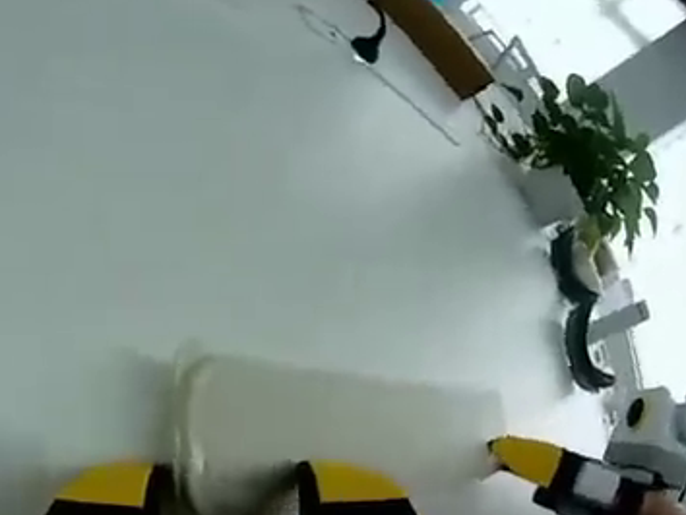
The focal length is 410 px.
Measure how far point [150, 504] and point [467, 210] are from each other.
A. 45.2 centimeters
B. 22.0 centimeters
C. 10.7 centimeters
A
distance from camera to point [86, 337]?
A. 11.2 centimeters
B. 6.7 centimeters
A
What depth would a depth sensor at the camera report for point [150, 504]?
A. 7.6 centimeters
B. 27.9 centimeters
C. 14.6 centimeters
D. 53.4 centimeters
A
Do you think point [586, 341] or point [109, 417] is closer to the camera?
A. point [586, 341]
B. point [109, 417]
B
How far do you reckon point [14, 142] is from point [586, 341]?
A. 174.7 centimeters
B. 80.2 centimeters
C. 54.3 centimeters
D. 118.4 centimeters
B
